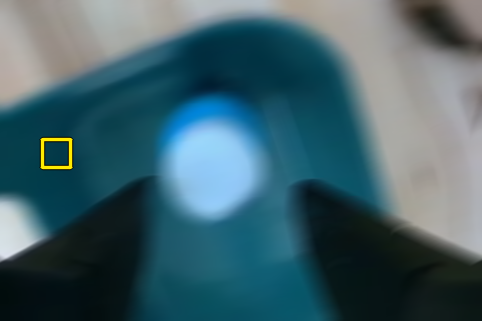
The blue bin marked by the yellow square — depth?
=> ~19.0 cm
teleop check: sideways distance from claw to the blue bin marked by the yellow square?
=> left by 8.2 cm
